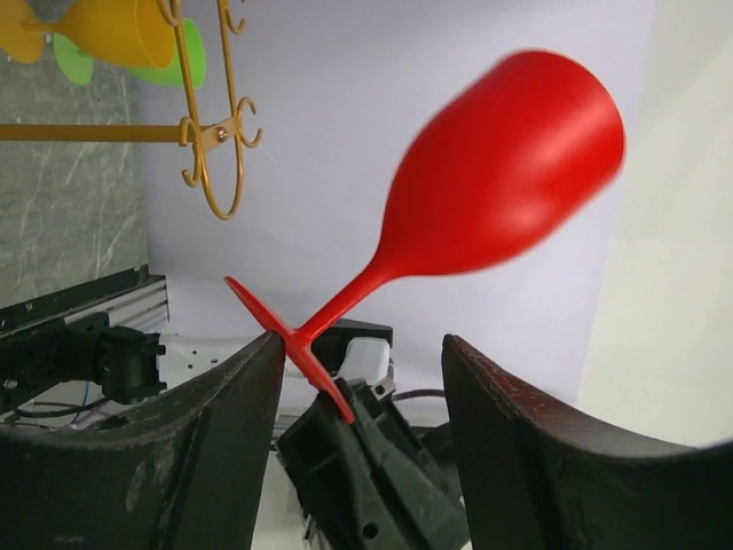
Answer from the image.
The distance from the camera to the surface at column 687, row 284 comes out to 888 millimeters.
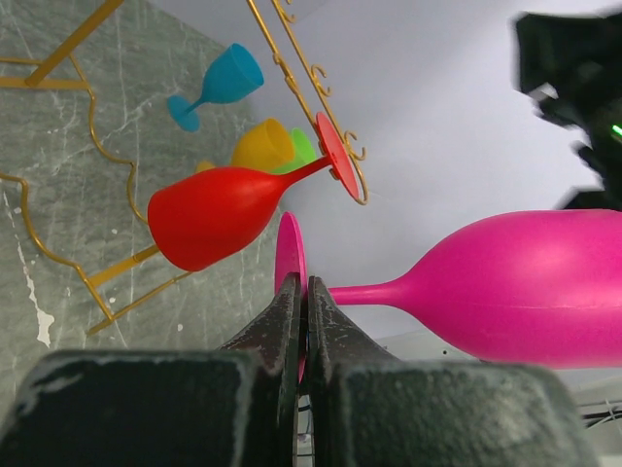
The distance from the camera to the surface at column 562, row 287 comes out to 154 millimeters.
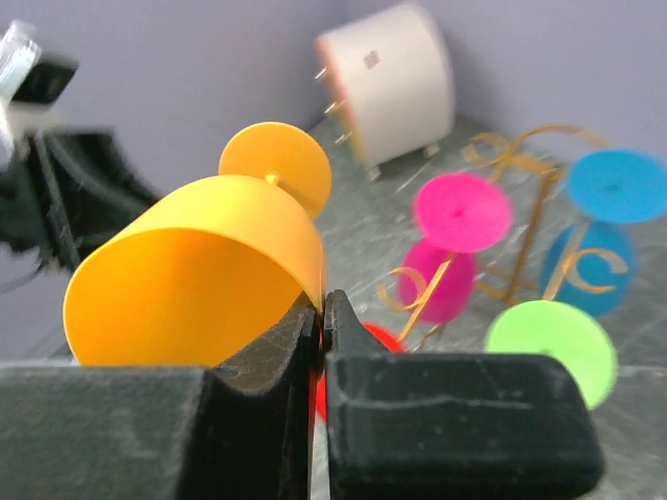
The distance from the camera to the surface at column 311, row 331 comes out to 104 millimeters.
